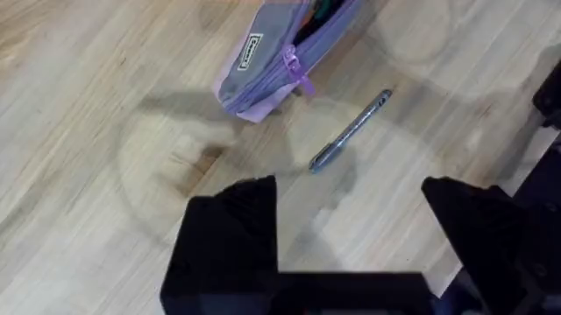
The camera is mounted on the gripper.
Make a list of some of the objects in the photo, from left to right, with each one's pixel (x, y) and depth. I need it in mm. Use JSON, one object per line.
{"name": "purple gray pencil case", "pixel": [285, 39], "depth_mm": 285}
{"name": "gray pen", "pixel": [331, 150], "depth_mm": 392}

